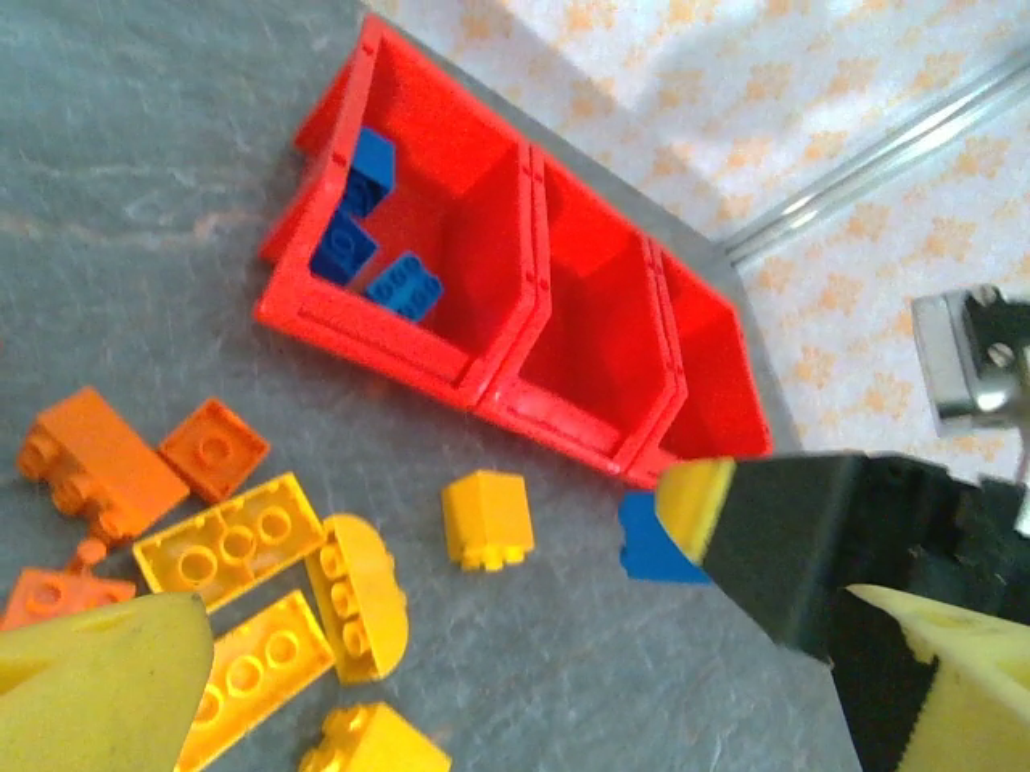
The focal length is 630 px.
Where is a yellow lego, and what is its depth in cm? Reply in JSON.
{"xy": [222, 550], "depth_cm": 22.6}
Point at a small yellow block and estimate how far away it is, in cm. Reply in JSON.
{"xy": [362, 603], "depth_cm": 24.3}
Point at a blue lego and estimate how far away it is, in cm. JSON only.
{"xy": [406, 288], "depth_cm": 34.9}
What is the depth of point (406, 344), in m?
0.309
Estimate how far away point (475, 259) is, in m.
0.375
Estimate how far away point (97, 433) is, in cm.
20.5
